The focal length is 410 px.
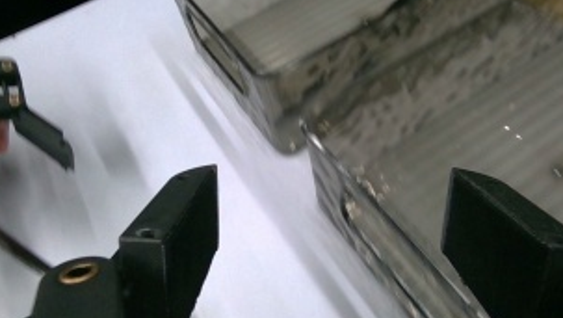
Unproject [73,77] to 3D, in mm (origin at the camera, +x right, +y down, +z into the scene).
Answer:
(-184, -72, 361)

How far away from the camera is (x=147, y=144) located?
0.304 m

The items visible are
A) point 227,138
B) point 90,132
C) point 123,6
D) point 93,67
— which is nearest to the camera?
point 227,138

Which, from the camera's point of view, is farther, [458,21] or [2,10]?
[2,10]

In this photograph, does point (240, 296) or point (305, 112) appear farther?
point (305, 112)

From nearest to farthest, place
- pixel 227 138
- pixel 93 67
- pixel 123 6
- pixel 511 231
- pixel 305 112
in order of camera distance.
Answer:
pixel 511 231 < pixel 305 112 < pixel 227 138 < pixel 93 67 < pixel 123 6

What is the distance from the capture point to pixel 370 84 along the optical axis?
20.8 cm

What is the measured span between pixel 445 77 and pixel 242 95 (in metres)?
0.131

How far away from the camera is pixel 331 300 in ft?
0.716

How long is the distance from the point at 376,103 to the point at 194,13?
0.137 m

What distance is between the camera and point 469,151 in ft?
0.837

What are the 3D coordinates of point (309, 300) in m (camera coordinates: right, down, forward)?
(0.015, 0.078, 0.220)

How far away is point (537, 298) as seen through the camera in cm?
6.9

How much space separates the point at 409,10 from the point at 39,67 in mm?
328

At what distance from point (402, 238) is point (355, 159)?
9.8 centimetres

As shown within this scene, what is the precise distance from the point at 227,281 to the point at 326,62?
138 millimetres

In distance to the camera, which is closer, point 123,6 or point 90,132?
point 90,132

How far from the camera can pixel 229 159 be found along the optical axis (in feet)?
0.933

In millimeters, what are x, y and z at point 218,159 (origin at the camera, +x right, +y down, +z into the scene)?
(-44, 0, 286)

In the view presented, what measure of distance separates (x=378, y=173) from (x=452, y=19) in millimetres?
116

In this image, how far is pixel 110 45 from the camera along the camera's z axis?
1.242 feet

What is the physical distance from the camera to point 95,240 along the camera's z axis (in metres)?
0.264

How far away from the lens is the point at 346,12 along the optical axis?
350 millimetres
